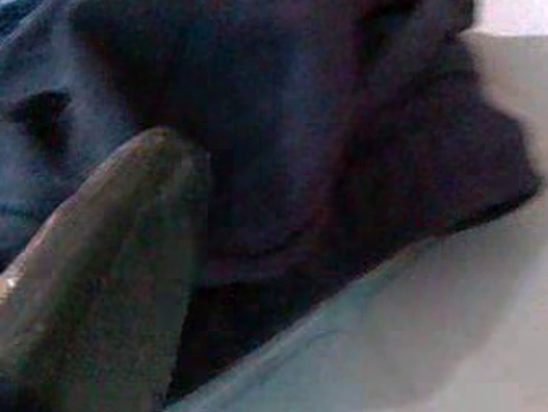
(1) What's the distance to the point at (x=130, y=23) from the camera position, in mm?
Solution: 160
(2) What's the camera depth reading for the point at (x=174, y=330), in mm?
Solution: 92
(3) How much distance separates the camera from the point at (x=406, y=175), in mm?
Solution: 184
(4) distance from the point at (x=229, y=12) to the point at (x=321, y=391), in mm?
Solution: 106
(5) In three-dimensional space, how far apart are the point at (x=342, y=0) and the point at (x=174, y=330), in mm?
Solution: 116
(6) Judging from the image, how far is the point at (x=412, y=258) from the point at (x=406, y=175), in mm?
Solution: 43
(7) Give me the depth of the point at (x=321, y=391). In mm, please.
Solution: 189
